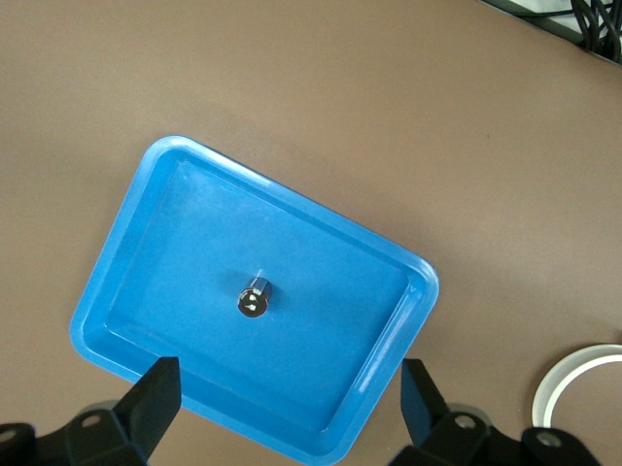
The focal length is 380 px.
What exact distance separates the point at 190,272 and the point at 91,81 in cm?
22.5

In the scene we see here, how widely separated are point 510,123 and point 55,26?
48.3cm

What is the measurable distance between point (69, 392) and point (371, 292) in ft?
1.22

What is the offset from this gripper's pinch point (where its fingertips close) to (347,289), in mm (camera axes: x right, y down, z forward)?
(48, -3, 258)

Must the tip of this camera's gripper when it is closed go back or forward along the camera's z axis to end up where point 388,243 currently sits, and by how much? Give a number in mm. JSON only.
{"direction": "forward", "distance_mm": 219}

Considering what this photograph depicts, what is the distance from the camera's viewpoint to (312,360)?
433 mm

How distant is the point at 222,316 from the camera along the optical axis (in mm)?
426

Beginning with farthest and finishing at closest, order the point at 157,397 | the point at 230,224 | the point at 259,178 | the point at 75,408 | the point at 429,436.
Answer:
the point at 75,408 > the point at 230,224 > the point at 259,178 > the point at 157,397 > the point at 429,436

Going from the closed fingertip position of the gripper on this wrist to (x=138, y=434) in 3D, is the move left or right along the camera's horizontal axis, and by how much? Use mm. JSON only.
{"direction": "left", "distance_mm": 44}

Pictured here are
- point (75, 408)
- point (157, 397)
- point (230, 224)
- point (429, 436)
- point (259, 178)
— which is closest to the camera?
point (429, 436)

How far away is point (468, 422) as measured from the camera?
0.10 meters

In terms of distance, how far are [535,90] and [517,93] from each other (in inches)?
0.77

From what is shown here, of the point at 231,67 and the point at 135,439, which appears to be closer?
the point at 135,439

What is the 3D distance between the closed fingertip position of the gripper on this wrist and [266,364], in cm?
28.6

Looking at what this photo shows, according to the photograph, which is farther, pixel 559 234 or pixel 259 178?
pixel 559 234

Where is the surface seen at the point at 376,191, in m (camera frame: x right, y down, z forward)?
(0.067, -0.049, 0.407)

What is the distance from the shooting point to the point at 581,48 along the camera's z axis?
388mm

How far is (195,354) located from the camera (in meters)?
0.43

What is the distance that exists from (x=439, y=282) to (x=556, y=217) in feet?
0.48

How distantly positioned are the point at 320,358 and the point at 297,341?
0.03 m

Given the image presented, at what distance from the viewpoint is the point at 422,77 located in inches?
15.40

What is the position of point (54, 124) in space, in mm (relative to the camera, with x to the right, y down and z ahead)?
(-275, -120, 396)

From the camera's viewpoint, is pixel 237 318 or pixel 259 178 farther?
pixel 237 318

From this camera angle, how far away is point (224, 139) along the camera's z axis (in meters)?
0.40

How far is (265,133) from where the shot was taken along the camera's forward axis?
0.40 meters

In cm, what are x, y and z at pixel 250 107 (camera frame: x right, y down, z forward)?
(-6.7, -13.7, 39.5)

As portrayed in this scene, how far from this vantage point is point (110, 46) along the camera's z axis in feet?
1.27
